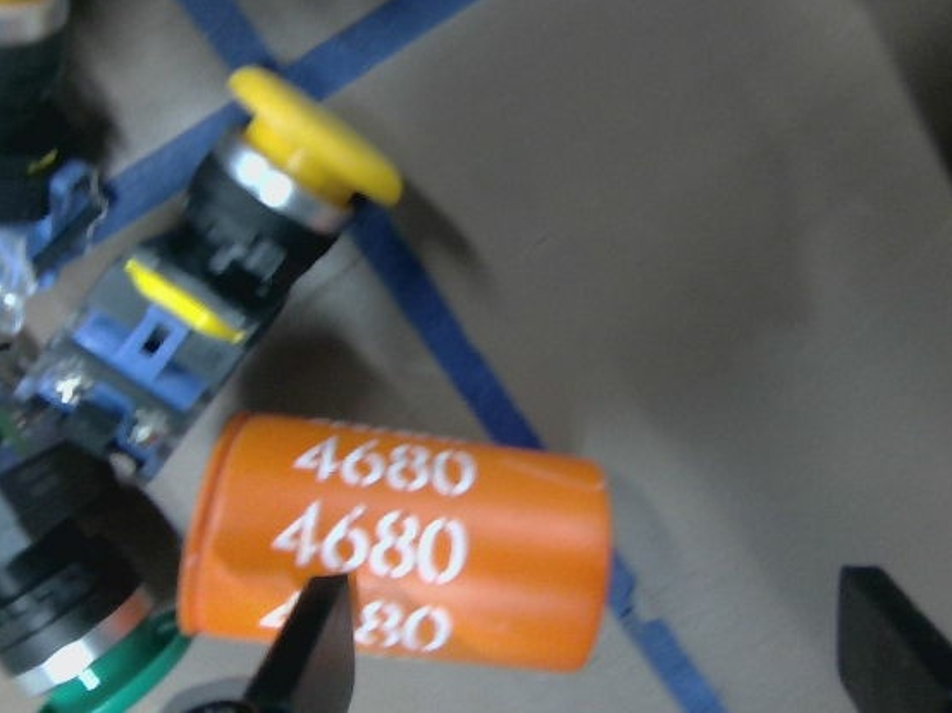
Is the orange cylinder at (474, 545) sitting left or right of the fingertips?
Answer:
left
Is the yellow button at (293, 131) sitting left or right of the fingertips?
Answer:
left
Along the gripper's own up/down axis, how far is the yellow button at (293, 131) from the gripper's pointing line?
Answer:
up: 9.0 cm
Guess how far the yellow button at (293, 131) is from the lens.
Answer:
14.3 cm
